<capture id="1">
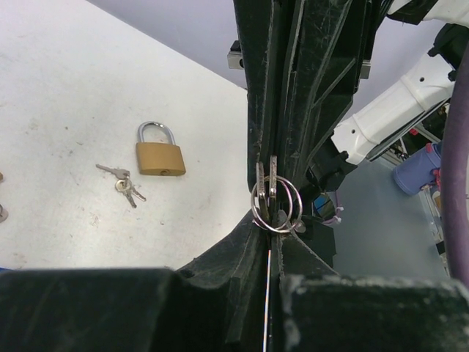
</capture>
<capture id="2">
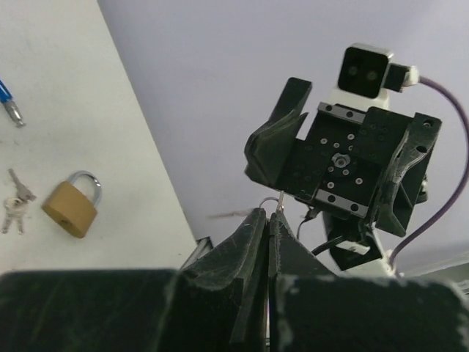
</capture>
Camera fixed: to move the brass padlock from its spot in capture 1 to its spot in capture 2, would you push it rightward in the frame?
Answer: no
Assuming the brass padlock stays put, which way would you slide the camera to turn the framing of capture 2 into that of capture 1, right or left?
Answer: left
